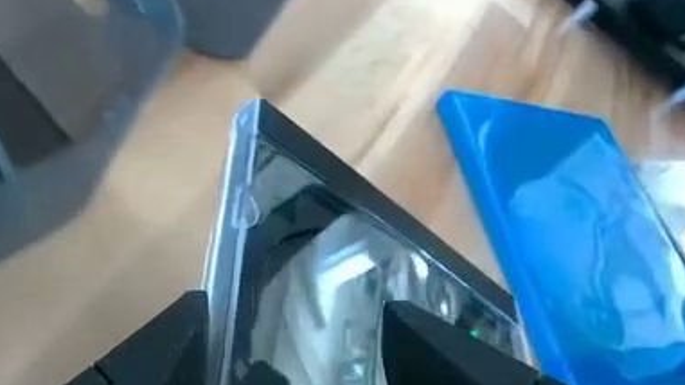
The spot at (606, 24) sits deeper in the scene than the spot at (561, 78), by 3 inches.
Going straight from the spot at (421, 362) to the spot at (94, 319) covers 5 inches.
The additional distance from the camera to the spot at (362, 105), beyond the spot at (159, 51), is 2 inches.
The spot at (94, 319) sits 7 inches from the camera.
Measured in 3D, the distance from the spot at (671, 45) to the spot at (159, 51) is 17 inches.
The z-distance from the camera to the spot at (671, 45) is 21 inches.
